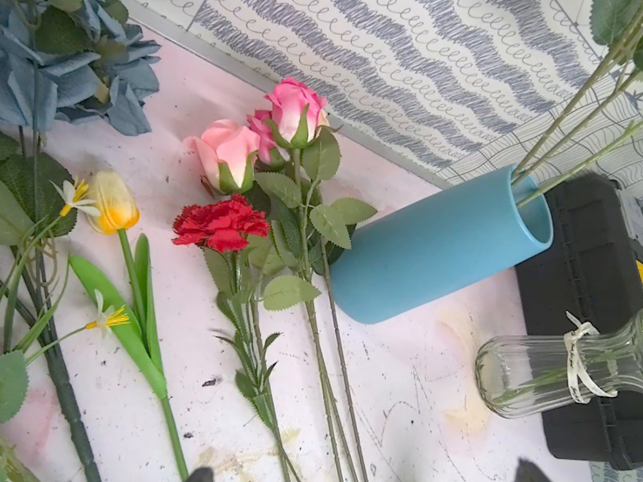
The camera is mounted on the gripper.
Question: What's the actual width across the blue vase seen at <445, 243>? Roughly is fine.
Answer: Something like 8 cm.

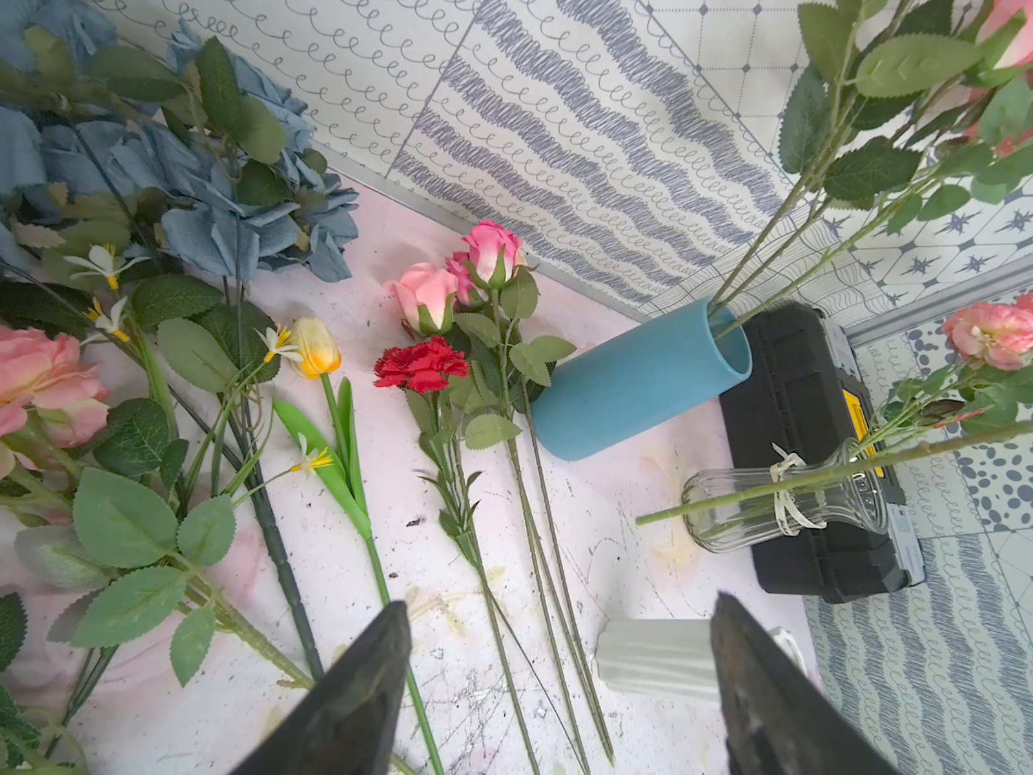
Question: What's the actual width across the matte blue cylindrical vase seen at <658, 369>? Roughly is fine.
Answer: Something like 8 cm.

